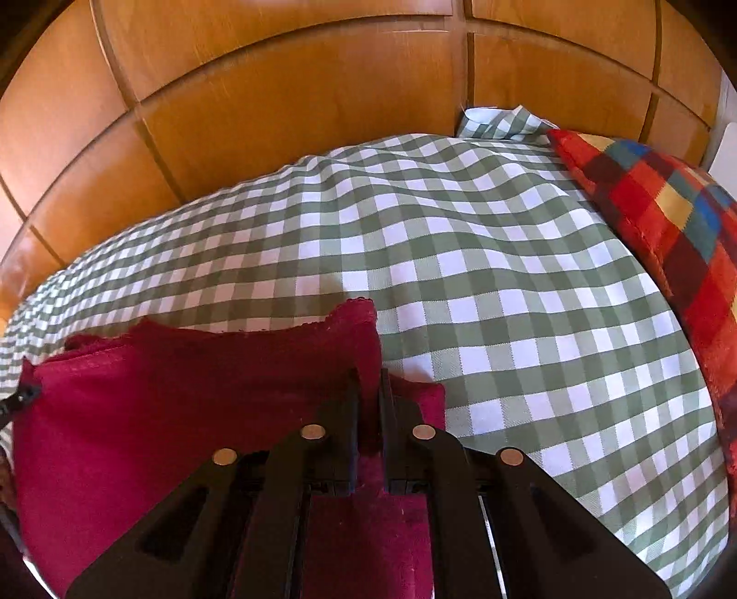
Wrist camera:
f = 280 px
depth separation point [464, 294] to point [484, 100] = 125mm
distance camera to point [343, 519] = 92mm
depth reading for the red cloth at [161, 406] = 126mm
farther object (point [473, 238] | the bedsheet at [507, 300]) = Point [473, 238]
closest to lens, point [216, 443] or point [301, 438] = Point [301, 438]
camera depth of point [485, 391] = 127mm
